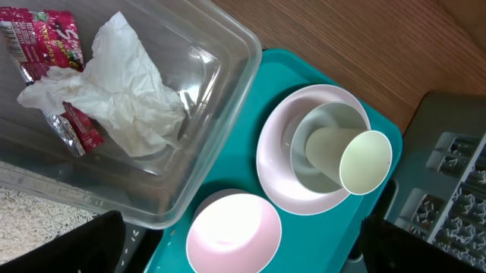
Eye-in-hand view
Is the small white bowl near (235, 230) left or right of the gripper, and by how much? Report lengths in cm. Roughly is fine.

1 left

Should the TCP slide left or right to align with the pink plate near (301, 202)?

right

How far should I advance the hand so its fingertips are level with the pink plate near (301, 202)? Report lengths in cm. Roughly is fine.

21

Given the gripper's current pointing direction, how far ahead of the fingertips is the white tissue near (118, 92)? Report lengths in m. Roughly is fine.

0.16

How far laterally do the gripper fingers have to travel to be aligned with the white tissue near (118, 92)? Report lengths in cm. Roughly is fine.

12 left

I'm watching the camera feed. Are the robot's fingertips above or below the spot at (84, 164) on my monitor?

below

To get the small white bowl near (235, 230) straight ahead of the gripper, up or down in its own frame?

down

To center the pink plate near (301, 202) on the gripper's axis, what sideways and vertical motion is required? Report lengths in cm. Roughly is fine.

8 right, then 17 down

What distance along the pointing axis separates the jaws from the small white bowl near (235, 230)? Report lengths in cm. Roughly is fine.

18

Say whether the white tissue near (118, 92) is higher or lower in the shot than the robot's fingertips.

higher

